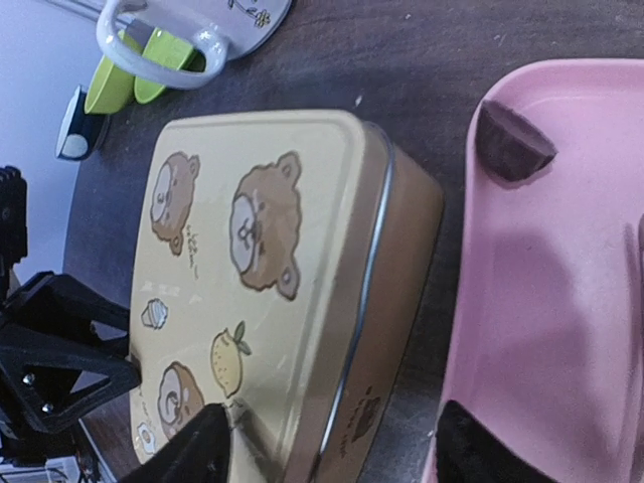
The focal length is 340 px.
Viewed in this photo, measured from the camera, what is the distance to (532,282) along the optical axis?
0.101 m

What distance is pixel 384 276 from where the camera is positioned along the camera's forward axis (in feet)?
0.311

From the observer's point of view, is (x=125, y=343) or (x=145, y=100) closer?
(x=125, y=343)

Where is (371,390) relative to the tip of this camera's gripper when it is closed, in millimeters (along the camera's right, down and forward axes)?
(14, -3, 16)

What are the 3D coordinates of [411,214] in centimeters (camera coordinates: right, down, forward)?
(2.5, -0.7, 10.0)

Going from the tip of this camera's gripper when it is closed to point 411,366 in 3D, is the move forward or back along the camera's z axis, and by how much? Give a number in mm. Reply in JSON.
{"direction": "forward", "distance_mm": 33}

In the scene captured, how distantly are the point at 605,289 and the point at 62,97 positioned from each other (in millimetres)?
794

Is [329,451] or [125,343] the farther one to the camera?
[125,343]

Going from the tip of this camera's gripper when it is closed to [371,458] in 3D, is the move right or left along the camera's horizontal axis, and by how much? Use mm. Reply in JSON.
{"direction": "right", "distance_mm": 18}

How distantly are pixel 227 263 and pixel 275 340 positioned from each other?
30 mm

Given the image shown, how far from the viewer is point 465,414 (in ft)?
0.258

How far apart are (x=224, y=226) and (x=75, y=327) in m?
0.151

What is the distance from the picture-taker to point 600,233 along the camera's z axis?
88 millimetres

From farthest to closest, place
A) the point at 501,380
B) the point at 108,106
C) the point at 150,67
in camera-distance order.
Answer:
the point at 108,106
the point at 150,67
the point at 501,380

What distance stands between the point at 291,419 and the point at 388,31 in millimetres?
174

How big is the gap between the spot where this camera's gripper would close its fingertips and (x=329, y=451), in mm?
15

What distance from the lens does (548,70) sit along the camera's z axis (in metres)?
0.093

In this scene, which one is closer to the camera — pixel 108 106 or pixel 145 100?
pixel 145 100

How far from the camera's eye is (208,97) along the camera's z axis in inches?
9.50

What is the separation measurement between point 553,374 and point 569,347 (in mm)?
10

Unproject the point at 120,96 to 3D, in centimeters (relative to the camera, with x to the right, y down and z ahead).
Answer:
(-24.4, -16.9, 32.8)

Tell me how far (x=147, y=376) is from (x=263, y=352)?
0.296ft

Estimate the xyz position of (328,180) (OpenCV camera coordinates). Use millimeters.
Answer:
(0, -14, 83)

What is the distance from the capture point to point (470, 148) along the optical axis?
0.354 feet

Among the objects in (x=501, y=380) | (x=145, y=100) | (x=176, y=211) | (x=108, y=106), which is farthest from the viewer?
(x=108, y=106)

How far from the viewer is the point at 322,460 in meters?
0.095

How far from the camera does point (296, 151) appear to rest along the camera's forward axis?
0.090 metres
